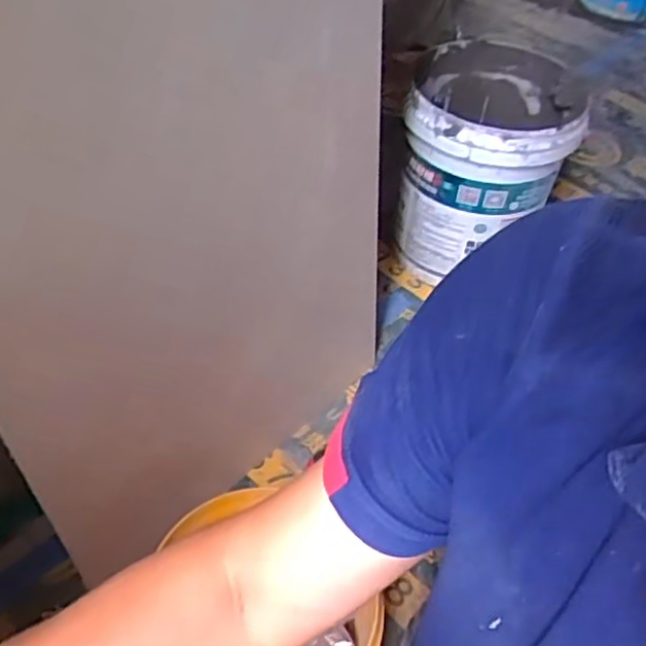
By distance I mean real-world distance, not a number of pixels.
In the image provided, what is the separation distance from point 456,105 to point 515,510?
4.079ft

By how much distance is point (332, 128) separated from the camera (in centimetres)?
93.5

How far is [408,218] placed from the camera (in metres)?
1.323

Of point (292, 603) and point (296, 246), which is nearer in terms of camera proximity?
point (292, 603)

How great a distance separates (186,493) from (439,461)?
2.656 feet

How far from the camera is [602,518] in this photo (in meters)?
0.262

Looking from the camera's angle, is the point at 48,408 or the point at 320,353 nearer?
the point at 48,408

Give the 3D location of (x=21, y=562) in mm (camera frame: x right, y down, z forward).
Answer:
(-420, 333, 966)

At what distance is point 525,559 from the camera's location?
286mm

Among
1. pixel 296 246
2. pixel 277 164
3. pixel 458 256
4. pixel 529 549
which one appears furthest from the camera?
pixel 458 256

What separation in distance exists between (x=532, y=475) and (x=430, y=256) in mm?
1092

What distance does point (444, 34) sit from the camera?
2.248 metres

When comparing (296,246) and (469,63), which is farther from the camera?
(469,63)

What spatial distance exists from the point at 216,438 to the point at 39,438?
35.1cm

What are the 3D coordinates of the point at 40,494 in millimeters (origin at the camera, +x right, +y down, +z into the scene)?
(-328, 199, 805)

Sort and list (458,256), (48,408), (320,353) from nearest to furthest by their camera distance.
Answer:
1. (48,408)
2. (320,353)
3. (458,256)

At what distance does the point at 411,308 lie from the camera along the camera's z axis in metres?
1.356

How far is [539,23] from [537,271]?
2460mm

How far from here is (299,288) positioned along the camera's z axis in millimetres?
1099

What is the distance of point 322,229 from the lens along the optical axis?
1.048 metres

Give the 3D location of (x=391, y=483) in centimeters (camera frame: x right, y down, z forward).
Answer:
(3.3, 7.7, 33.0)

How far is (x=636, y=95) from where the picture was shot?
205.6 centimetres

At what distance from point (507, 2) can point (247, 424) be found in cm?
202.7
